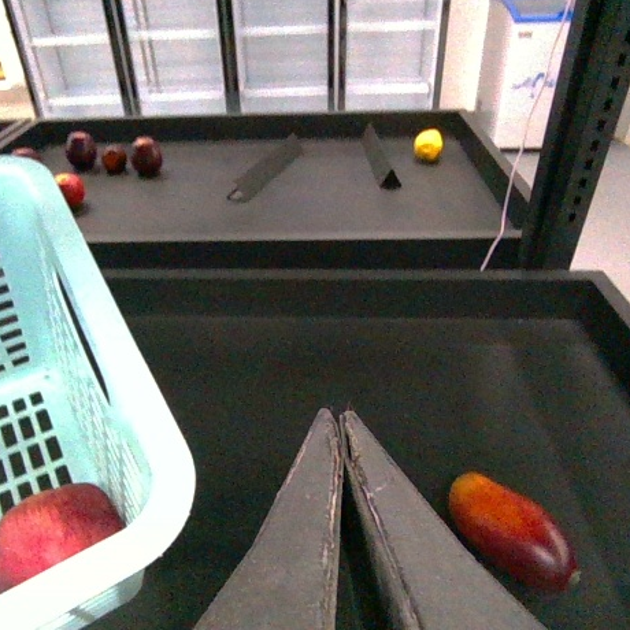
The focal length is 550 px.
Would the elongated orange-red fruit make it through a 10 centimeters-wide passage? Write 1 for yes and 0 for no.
1
